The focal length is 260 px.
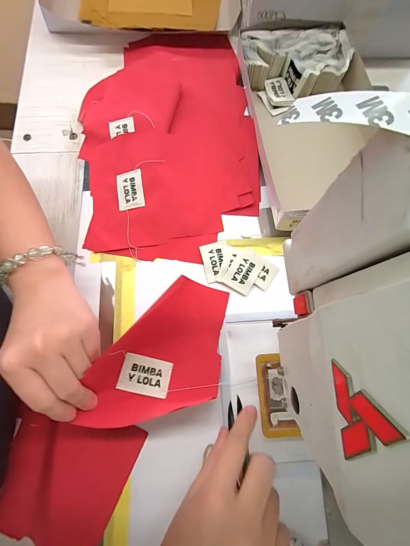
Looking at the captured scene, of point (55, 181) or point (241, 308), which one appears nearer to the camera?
point (241, 308)

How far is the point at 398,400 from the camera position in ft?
0.278

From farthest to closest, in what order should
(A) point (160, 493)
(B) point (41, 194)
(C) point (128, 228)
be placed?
(B) point (41, 194), (C) point (128, 228), (A) point (160, 493)

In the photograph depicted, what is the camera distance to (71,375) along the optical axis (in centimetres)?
20.3

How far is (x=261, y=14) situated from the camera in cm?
38.6

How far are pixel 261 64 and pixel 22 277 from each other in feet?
1.340

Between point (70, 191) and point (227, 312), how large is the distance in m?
0.277

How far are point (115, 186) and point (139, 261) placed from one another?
4.18 inches

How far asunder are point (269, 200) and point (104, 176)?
0.730 feet

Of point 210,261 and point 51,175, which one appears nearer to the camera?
point 210,261

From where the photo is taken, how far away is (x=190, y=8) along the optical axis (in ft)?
1.493

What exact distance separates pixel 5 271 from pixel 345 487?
0.906 feet

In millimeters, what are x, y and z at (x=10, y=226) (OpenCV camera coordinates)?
(-189, -45, 252)

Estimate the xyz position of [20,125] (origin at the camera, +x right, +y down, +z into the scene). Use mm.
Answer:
(-280, -225, 393)

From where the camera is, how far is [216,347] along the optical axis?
0.294 m

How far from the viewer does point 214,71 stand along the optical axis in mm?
421

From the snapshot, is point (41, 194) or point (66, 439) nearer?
point (66, 439)

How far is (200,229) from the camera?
0.333m

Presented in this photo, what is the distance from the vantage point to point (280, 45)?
0.385 metres

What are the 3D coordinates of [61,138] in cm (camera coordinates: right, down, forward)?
(-21.6, -20.2, 38.9)

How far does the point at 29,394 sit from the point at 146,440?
142 millimetres

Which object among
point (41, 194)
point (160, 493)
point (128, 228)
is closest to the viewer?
point (160, 493)

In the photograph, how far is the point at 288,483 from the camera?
27.0 centimetres
